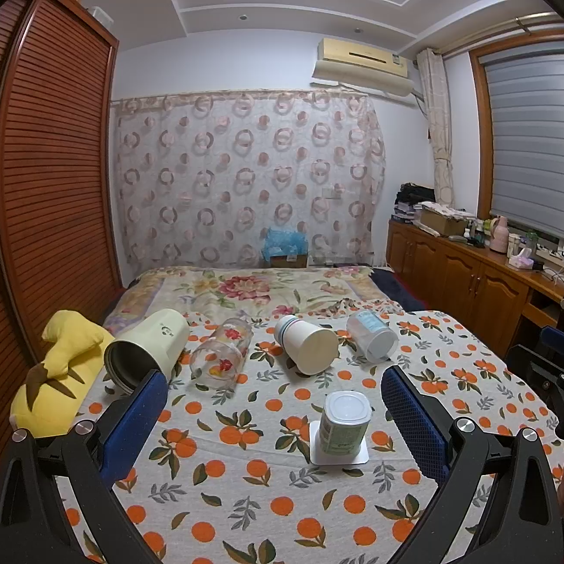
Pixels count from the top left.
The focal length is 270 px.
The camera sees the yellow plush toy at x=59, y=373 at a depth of 40.6 centimetres.
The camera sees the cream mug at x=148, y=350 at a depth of 28.1 centimetres.
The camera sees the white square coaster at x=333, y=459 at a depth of 23.6 centimetres.
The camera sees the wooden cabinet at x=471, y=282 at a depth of 130.9 centimetres.
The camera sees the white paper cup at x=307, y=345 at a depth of 34.5 centimetres.
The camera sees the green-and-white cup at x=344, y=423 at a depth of 21.5 centimetres.
